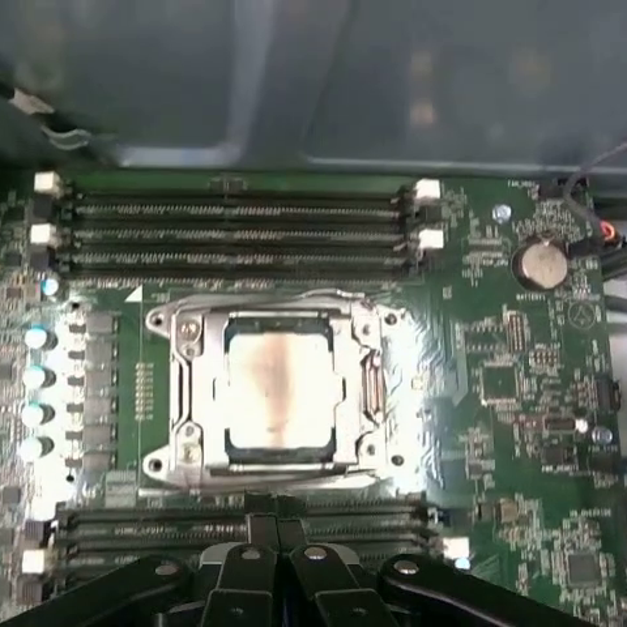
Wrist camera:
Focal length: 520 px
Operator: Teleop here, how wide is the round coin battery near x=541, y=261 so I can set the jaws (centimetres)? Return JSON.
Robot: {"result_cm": 2.3}
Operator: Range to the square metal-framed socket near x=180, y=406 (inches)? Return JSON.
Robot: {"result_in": 7.9}
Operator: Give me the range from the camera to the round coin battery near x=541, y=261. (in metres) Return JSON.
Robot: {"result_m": 0.217}
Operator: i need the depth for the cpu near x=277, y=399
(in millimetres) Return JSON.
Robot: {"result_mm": 199}
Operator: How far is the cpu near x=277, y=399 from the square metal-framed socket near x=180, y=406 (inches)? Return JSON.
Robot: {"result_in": 1.5}
